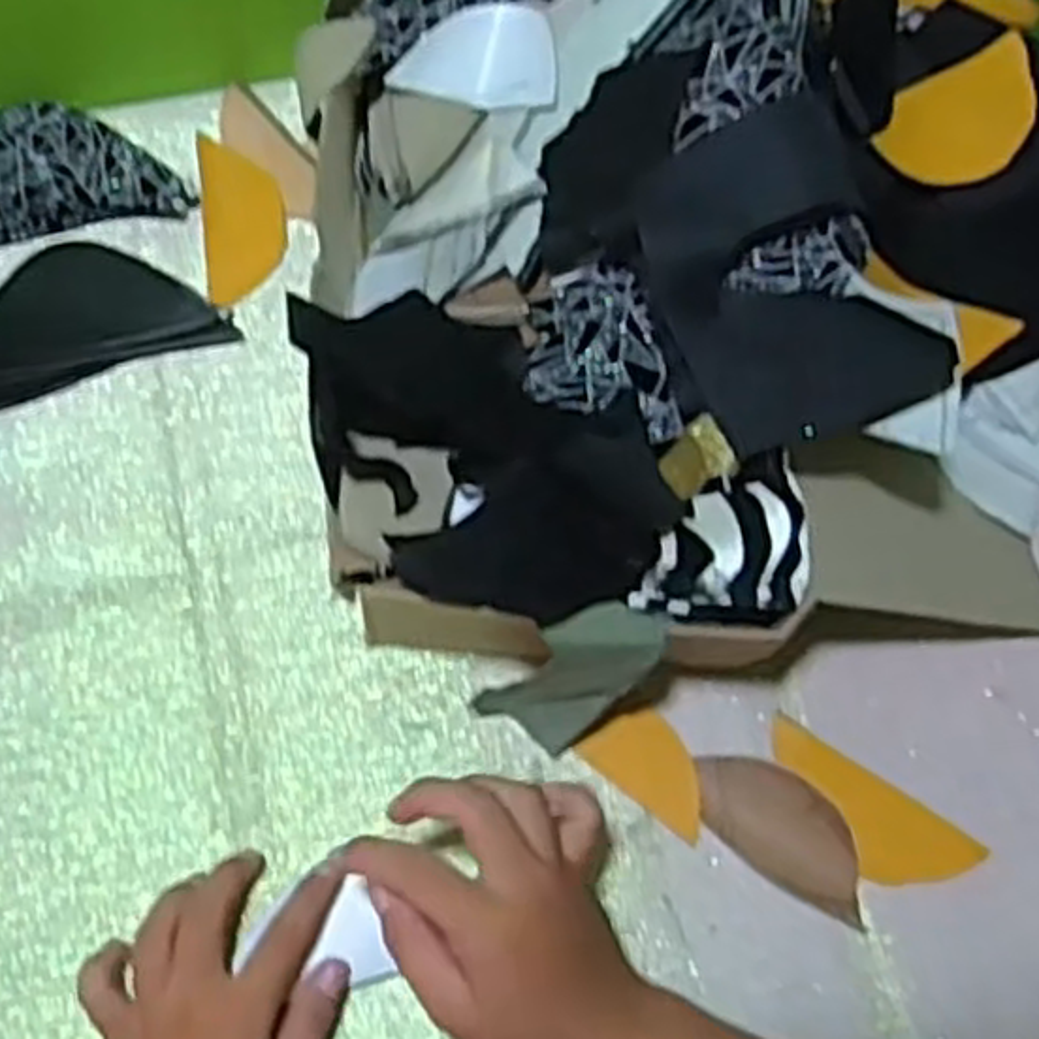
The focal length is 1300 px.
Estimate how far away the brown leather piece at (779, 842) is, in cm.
58.9
